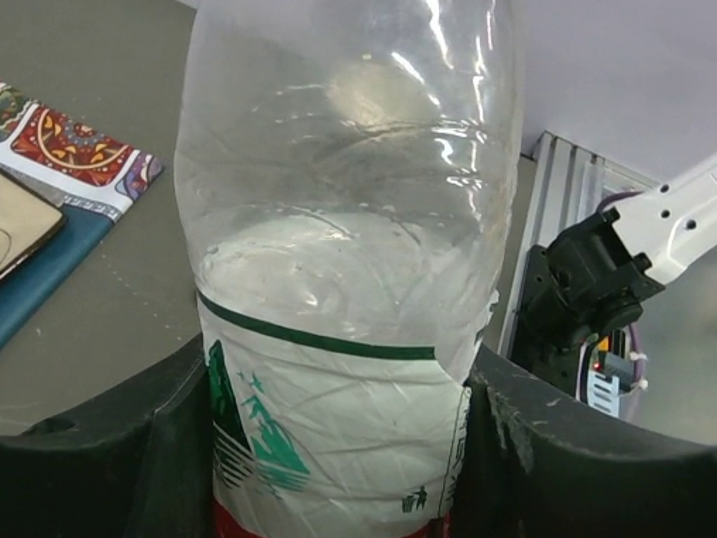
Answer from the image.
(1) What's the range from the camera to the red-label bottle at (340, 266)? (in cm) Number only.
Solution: 7.6
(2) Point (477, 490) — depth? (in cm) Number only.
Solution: 9.0
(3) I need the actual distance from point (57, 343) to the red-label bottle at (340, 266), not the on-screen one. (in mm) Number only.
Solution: 438
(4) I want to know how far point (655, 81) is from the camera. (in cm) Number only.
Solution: 66.2
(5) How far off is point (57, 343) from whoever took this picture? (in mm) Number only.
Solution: 436
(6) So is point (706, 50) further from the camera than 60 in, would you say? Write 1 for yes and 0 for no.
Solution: 0
